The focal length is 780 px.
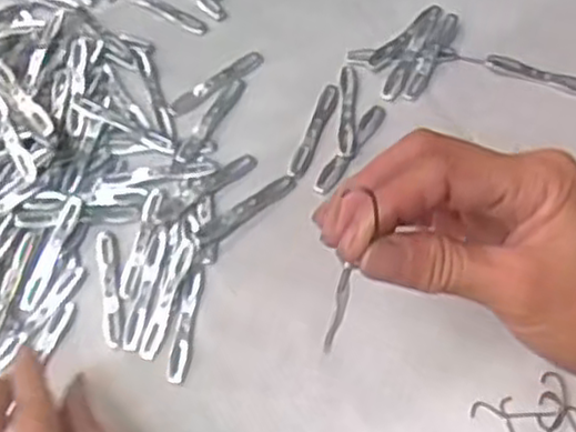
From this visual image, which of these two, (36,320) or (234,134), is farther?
(234,134)

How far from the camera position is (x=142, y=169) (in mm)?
473

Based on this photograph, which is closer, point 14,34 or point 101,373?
point 101,373

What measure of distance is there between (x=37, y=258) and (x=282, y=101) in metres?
0.174

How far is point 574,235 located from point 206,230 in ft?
0.823

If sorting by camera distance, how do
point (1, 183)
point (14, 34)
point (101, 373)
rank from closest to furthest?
point (101, 373), point (1, 183), point (14, 34)

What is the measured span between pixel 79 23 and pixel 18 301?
0.624 ft

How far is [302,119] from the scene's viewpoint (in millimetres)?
491

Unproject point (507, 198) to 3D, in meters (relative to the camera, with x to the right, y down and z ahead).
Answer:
(0.071, -0.006, 0.246)

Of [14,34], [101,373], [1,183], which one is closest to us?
[101,373]

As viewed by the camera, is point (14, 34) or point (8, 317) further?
point (14, 34)

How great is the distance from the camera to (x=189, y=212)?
458 millimetres

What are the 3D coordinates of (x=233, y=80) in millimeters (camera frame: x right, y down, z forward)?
(-33, -85, 503)

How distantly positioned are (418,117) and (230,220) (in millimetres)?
135

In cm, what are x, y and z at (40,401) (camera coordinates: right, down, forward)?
(-10.5, 7.9, 33.6)

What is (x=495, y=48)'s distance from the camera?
1.631 ft

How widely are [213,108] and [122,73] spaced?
2.53 inches

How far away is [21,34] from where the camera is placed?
51.8cm

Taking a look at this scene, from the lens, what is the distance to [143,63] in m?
0.511

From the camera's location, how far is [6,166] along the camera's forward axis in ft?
1.530

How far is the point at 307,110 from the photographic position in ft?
1.620

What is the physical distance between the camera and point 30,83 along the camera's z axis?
0.510 metres

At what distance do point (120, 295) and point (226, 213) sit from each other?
0.247 ft
